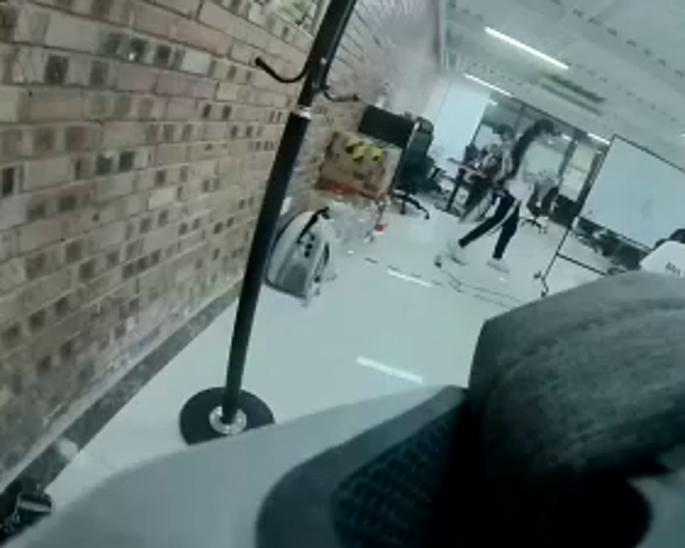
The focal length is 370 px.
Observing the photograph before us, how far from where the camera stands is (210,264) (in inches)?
58.87

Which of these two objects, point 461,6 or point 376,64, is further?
point 461,6

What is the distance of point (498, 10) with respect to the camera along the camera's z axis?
129.91 inches

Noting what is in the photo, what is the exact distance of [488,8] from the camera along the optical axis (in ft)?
10.97

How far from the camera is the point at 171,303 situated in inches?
51.96

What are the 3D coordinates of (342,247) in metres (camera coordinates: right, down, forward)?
(-0.003, -0.181, 2.579)

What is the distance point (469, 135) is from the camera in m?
4.12

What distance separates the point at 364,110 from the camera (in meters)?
2.69

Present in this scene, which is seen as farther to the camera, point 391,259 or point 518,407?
point 391,259

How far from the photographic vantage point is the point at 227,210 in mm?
1440

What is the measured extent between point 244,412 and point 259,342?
16.60 inches

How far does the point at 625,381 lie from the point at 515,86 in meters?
4.74

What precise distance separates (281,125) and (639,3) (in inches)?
129.25

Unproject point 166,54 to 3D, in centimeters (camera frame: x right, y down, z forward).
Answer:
(-42.6, -46.3, 76.4)

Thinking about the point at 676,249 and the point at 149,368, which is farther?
the point at 676,249

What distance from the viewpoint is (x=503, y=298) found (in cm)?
291.7

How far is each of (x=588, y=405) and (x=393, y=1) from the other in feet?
8.60

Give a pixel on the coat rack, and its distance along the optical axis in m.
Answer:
(279,193), 0.899 m
